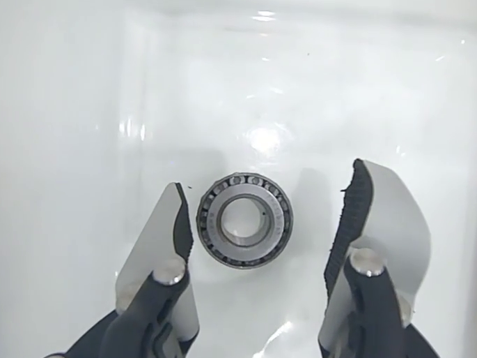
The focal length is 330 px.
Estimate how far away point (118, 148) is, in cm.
13.7
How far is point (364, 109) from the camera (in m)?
0.144
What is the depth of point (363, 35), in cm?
14.0
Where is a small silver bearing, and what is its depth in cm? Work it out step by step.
Pixel: (244, 216)
Endpoints: (245, 173), (245, 268)
Apparent size = 268 − 173 = 95 px
True size ≈ 3.9 cm
Depth = focal length × true size / apparent size = 330 × 3.9 / 95 = 13.5 cm
